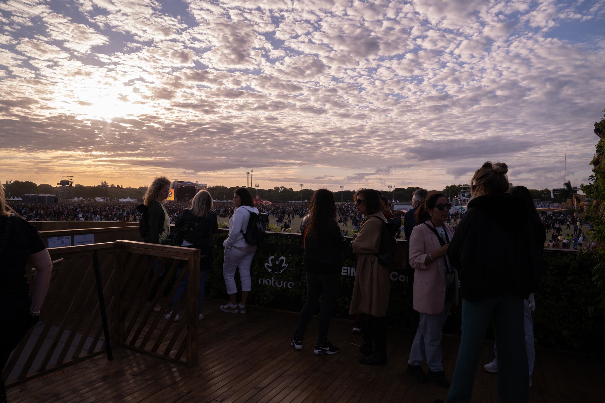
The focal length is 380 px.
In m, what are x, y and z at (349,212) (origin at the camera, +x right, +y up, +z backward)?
(5.71, -1.37, -46.28)

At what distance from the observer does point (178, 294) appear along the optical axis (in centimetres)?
498

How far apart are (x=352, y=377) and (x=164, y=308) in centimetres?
196

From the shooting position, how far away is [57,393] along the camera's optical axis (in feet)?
10.3

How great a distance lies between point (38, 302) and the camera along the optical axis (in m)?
2.27

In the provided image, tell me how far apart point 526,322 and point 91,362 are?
13.4ft

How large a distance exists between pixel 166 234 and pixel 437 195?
3868 mm

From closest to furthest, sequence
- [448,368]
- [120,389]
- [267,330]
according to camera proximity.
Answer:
1. [120,389]
2. [448,368]
3. [267,330]

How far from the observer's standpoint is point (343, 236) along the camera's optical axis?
407cm

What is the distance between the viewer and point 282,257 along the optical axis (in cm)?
564

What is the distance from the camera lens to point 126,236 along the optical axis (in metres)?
6.77

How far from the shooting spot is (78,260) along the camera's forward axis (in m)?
3.56

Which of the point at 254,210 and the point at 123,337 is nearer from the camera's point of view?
the point at 123,337

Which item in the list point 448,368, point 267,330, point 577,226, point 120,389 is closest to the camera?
point 120,389

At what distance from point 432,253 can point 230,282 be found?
3152 millimetres

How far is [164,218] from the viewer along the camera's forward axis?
534 centimetres

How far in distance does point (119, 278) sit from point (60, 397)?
1.30m

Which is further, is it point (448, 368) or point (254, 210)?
point (254, 210)

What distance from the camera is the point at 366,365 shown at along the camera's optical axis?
12.5ft

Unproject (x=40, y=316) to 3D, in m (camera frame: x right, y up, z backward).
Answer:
(-3.13, -1.37, -4.54)

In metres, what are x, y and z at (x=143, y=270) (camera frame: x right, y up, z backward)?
(-1.79, -0.78, -4.28)

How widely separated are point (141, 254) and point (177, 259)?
597 millimetres

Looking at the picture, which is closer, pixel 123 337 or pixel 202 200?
pixel 123 337
